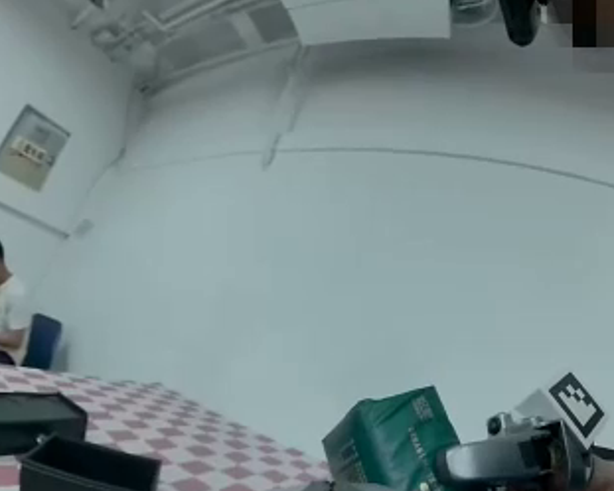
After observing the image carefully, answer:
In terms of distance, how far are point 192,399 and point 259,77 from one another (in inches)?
84.27

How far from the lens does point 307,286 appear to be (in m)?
1.251

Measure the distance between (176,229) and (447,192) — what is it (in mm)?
1461

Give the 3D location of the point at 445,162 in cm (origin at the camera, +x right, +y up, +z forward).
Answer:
(60.3, 39.4, 129.0)

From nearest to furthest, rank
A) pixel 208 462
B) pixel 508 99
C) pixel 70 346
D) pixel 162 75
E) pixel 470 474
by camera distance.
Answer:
pixel 470 474 < pixel 208 462 < pixel 508 99 < pixel 70 346 < pixel 162 75

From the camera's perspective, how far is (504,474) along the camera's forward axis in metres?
0.127

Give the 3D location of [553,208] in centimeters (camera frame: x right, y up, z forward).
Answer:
(98.7, 21.3, 102.6)

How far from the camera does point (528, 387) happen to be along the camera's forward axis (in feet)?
2.551

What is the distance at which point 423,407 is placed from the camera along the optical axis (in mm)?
171

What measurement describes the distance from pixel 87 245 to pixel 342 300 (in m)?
2.176

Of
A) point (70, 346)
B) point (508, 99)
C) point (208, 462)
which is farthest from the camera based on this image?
point (70, 346)

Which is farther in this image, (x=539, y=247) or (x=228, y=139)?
(x=228, y=139)

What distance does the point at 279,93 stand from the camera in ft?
6.427

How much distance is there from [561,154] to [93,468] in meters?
1.874

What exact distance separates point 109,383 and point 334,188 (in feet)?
4.297

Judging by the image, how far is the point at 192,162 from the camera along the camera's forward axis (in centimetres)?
198.8

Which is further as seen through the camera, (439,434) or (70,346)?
(70,346)

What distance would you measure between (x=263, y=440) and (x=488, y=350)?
2.954ft

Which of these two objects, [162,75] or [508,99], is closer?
[508,99]

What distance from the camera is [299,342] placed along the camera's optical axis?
1.152 m

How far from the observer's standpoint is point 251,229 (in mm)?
1509

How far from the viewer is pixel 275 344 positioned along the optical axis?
1.188 m

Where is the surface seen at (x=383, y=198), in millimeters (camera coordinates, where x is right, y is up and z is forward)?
(331, 215, 1312)
